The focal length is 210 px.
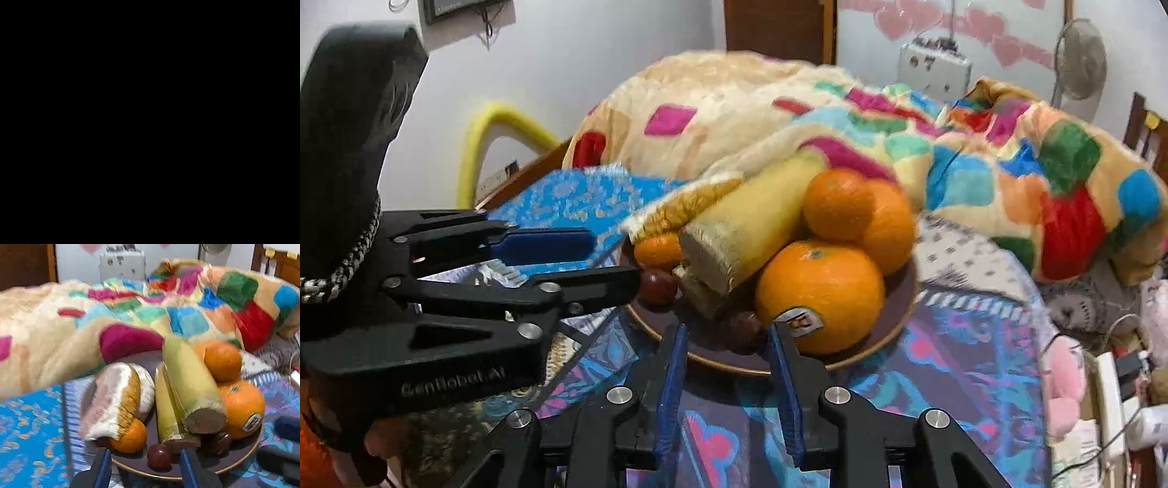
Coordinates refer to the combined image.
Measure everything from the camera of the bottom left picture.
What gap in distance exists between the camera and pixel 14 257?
1808 mm

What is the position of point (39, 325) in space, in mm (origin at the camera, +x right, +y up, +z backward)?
(-269, 109, -469)

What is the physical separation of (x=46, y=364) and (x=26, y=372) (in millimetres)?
48

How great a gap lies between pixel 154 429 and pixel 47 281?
8.161 feet

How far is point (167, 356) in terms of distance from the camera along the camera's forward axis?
20.0 centimetres

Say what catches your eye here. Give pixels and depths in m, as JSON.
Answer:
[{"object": "brown round plate", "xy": [228, 465], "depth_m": 0.146}]

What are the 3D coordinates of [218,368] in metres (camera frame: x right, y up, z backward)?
(0.061, -0.001, -0.183)

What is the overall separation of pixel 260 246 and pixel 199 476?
177.6 centimetres

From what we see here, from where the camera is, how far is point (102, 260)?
148.7 centimetres

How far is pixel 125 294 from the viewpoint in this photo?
2.887 ft

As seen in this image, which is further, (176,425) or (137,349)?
(137,349)

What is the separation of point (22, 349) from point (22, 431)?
0.925 ft

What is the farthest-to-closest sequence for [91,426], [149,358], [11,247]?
[11,247], [149,358], [91,426]

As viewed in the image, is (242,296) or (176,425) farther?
(242,296)

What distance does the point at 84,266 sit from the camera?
5.686ft

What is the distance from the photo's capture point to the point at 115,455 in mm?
157

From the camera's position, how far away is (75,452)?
7.03 inches

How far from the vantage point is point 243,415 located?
0.158 metres
